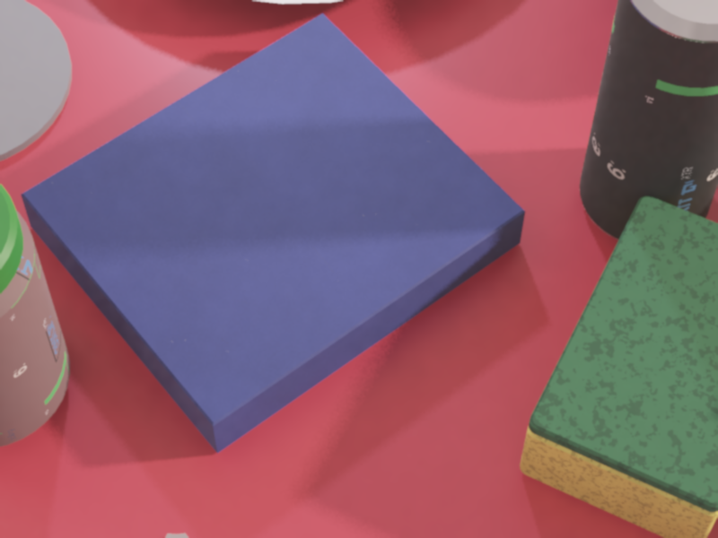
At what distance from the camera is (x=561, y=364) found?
56.4 centimetres

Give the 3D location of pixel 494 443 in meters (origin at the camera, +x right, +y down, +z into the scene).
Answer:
(0.050, 0.065, 0.592)

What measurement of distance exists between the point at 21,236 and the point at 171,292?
8.6 cm

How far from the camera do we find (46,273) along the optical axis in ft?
2.069

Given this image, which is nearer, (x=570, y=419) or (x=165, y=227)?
(x=570, y=419)

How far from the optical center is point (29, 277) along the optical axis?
1.735ft

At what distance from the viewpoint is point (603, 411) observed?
554 millimetres

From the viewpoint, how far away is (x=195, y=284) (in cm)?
60.0

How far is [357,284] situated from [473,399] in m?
0.061

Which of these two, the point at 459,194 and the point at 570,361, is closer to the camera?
the point at 570,361

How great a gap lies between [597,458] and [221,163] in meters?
0.191

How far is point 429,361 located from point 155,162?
0.133m

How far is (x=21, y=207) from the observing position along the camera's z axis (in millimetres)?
647

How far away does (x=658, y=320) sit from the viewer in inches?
22.58

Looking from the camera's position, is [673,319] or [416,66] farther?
[416,66]

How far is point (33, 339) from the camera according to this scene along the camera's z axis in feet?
1.799

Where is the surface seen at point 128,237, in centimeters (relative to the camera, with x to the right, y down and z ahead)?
(-8.8, -1.2, 61.1)
